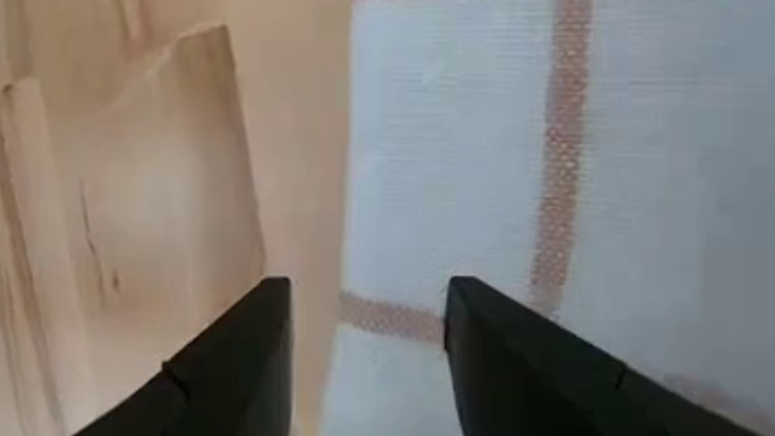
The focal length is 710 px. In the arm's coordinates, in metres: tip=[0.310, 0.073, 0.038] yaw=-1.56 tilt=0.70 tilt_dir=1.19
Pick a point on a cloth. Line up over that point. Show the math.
Cloth: at (686, 12)
Spot straight below the gripper: (496, 262)
Gap right in the picture ≈ 0.034 m
Gap up in the picture ≈ 0.047 m
Picture right, in the arm's axes = (cos(yaw), sin(yaw)) = (cos(-1.56), sin(-1.56)) = (0.011, -1.000)
Picture up, in the arm's axes = (-sin(yaw), cos(yaw)) = (1.000, 0.011)
Move = gap right × picture right + gap up × picture up = 0.034 × (0.011, -1.000) + 0.047 × (1.000, 0.011) = (0.047, -0.033) m
Goal = tip + move = (0.310, 0.073) + (0.047, -0.033) = (0.357, 0.040) m
Distance to move = √(0.047² + (-0.033)²) = 0.057 m
Lined up already (within 0.02 m)? 0.057 ≥ 0.02, so no
